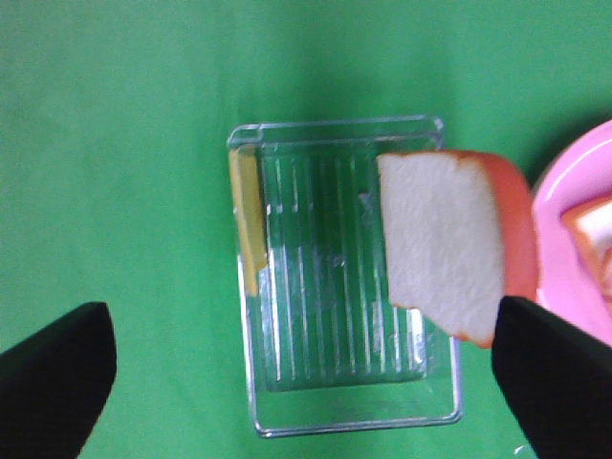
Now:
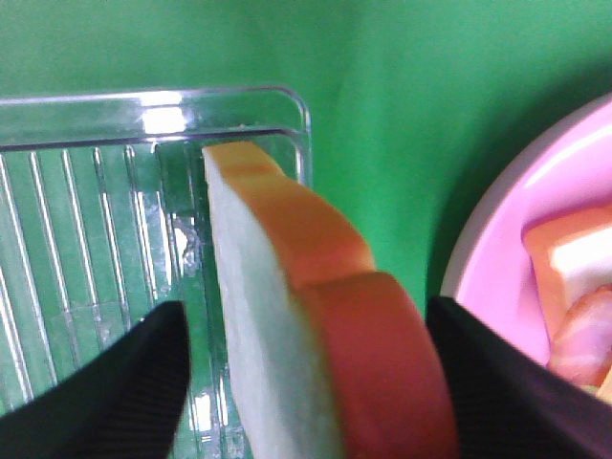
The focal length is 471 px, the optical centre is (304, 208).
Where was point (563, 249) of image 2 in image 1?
[585, 217]
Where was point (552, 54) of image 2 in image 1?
[568, 113]
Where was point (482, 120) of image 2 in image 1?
[530, 148]
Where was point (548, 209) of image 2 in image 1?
[575, 200]
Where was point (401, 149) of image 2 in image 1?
hidden
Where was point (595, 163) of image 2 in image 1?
[600, 173]
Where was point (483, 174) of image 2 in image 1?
[533, 179]
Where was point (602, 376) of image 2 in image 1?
out of view
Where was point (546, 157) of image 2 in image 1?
[567, 159]
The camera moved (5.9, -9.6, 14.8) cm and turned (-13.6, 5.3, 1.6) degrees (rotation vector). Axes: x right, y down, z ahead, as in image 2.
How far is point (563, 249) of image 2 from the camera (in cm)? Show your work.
Same point in image 1: (585, 217)
Lens distortion: small
Without the rotation = (585, 217) rotated by (13.6, -5.3, -1.6) degrees = (533, 99)
Disparity in y = 99 - 249 = -150 px
Pixels from centre = 99 - 208 = -109 px
Depth = (focal length * move down - pixels from centre * move ahead) / disparity = (471 * (-9.6) - (-109) * 14.8) / (-150) = (-4521.6 - (-1613.2)) / (-150) = -2908.4 / (-150) = 19.4 cm
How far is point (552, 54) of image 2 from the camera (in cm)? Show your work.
Same point in image 1: (568, 113)
Lens distortion: small
Without the rotation = (568, 113) rotated by (13.6, -5.3, -1.6) degrees = (527, -11)
Disparity in y = -11 - 54 = -65 px
Pixels from centre = -11 - 208 = -219 px
Depth = (focal length * move down - pixels from centre * move ahead) / disparity = (471 * (-9.6) - (-219) * 14.8) / (-65) = (-4521.6 - (-3241.2)) / (-65) = -1280.4 / (-65) = 19.7 cm
